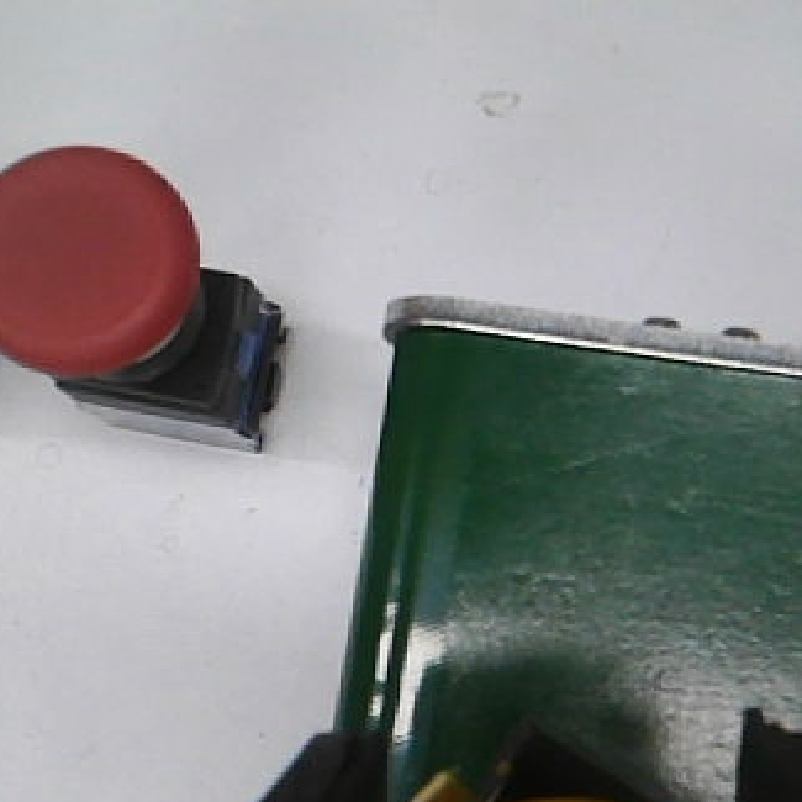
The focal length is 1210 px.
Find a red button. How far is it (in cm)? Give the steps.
Location: (80, 240)
Endpoints: (78, 146), (78, 376)
Apparent size = 376 - 146 = 230 px
True size ≈ 3.7 cm
Depth = focal length · true size / apparent size = 1210 · 3.7 / 230 = 19.5 cm
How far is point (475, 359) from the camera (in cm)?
19.7
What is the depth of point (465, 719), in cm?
19.1
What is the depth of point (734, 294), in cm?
27.3
